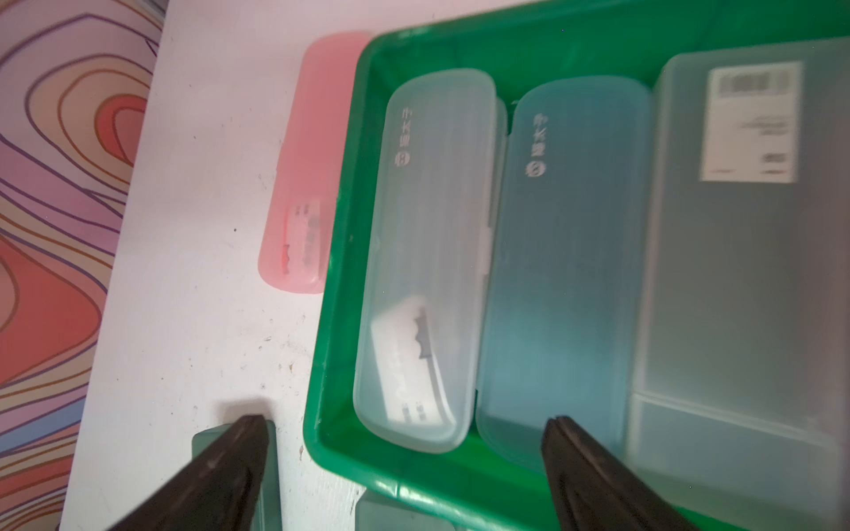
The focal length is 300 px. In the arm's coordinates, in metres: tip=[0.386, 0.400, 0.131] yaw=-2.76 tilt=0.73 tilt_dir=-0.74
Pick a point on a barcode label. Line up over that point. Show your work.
Barcode label: at (754, 93)
Where the gripper would land: (465, 389)
Error right in the image ≈ 0.146 m
Error up in the image ≈ 0.140 m
Image right, in the arm's axes = (cos(yaw), sin(yaw)) = (cos(-2.76), sin(-2.76)) = (-0.928, -0.372)
Image up, in the arm's axes = (-sin(yaw), cos(yaw)) = (0.372, -0.928)
Move = error right × image right + error up × image up = 0.146 × (-0.928, -0.372) + 0.140 × (0.372, -0.928) = (-0.083, -0.184) m
Goal = tip + move = (0.386, 0.400) + (-0.083, -0.184) = (0.303, 0.216) m
Distance to move = √((-0.083)² + (-0.184)²) = 0.202 m
Lined up already (within 0.02 m)? 0.202 ≥ 0.02, so no
